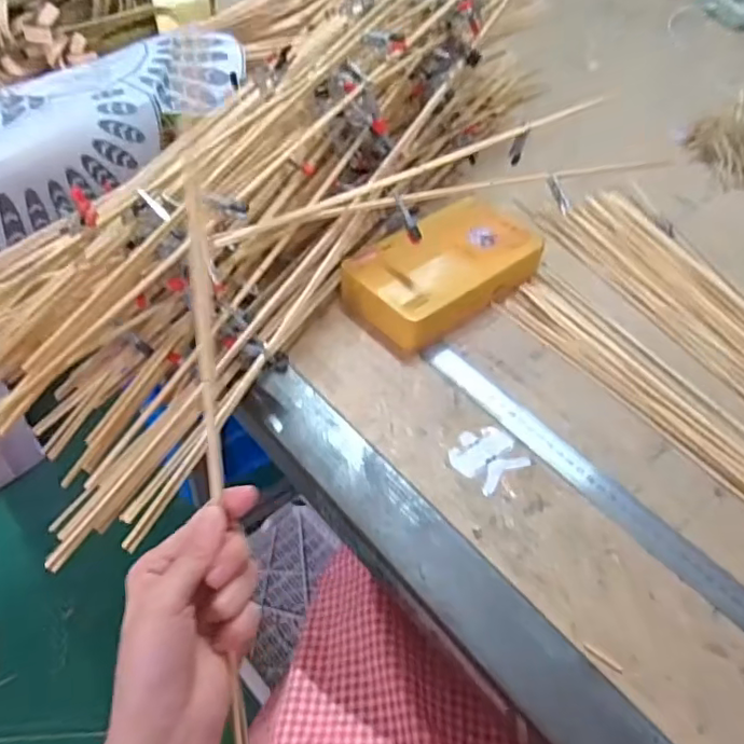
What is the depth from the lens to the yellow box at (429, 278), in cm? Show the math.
Opposite edges: (358, 324), (521, 222)
Physical size across the line of sight ≈ 18.6 cm
Apparent size = √((521 - 358)² + (324 - 222)²) = 192 px
Focal length ≈ 630 px
Depth = focal length × physical size / apparent size = 630 × 18.6 / 192 = 61.0 cm
